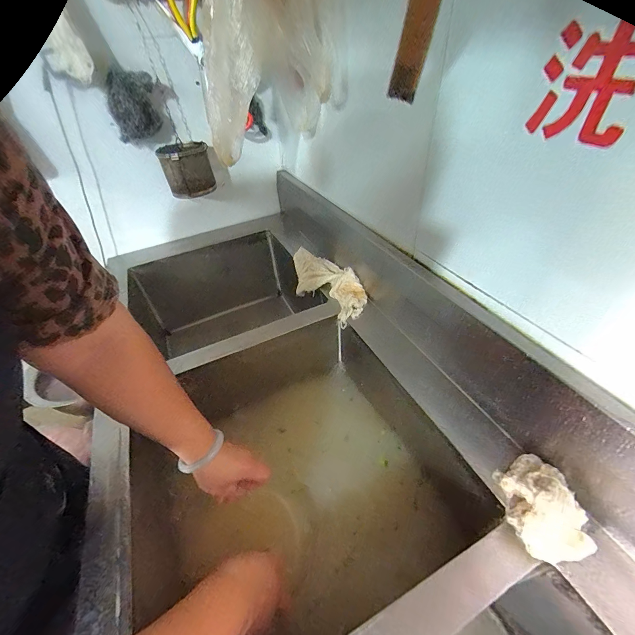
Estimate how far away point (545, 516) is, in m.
0.29
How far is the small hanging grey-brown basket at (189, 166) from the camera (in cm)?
75.6
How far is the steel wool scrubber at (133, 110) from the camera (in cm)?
65.0
